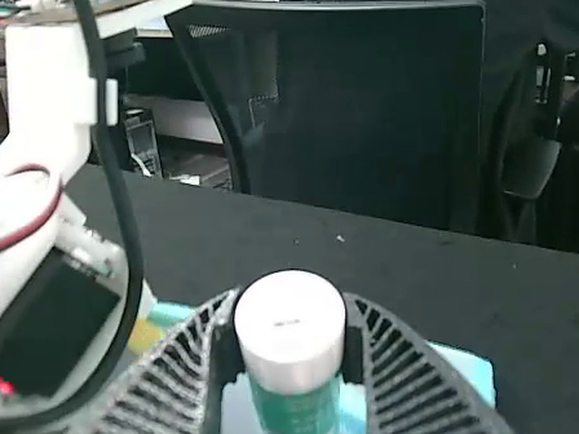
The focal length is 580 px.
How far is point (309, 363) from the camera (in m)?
0.11
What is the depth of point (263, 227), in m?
0.52
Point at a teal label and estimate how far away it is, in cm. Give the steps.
Location: (299, 423)
Opposite edges: (263, 430), (338, 431)
Span in pixels = √((338 − 263)² + (431 − 430)²) = 75 px
Actual span ≈ 1.8 cm
Depth = focal length × actual span ÷ span in pixels = 580 × 1.8 ÷ 75 = 13.9 cm
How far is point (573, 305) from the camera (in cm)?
39.6
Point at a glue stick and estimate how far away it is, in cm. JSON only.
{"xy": [290, 315], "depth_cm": 11.8}
